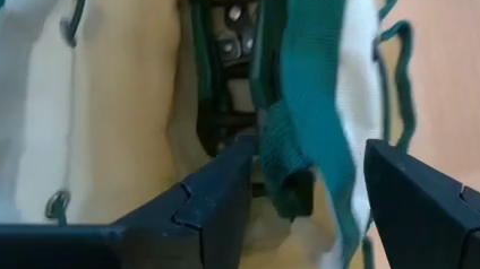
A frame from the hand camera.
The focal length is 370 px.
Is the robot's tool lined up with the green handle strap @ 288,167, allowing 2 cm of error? Yes.
